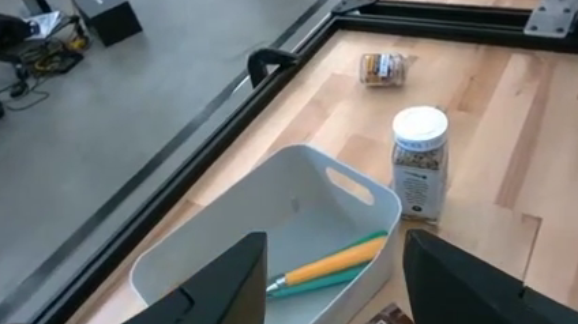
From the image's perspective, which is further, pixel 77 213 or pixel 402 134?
pixel 77 213

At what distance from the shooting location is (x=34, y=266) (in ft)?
5.478

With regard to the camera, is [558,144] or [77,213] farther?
[77,213]

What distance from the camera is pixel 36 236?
1.788 meters

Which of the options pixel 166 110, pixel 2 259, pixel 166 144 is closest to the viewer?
pixel 2 259

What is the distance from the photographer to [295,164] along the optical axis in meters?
0.423

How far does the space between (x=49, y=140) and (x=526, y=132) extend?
235.1 cm

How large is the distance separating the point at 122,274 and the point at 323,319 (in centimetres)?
23.9

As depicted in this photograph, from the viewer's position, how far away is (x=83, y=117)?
2395 millimetres

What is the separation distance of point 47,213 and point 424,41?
5.849 feet

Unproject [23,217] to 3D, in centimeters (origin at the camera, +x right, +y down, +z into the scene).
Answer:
(-113.3, 23.7, 189.0)

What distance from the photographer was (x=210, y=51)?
2.647 metres

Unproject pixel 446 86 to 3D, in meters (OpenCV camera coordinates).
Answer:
(0.202, -0.096, 0.562)

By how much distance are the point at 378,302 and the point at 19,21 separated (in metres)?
3.261

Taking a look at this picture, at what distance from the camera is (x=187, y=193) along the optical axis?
20.56 inches

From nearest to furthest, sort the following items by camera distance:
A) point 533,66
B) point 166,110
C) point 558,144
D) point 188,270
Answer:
1. point 188,270
2. point 558,144
3. point 533,66
4. point 166,110

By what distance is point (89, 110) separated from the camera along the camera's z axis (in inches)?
95.66

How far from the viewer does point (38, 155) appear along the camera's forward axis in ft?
7.239

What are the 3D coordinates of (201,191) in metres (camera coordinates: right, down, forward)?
(-0.103, 0.035, 0.521)

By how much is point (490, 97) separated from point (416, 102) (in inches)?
3.42

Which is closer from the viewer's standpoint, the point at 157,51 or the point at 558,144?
the point at 558,144

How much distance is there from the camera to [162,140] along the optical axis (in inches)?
82.18
